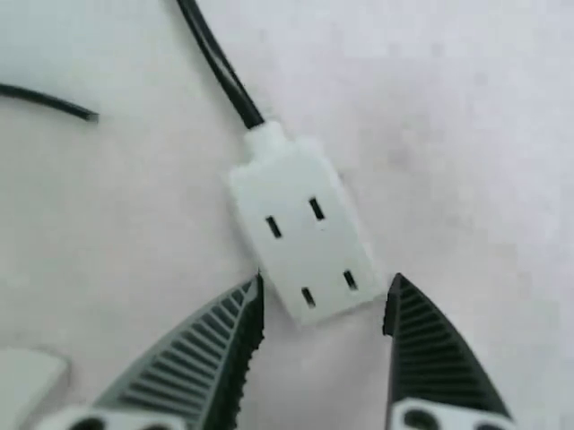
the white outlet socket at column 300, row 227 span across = 3.1 cm
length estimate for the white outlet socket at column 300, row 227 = 5.7 cm
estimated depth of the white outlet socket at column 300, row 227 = 11.2 cm
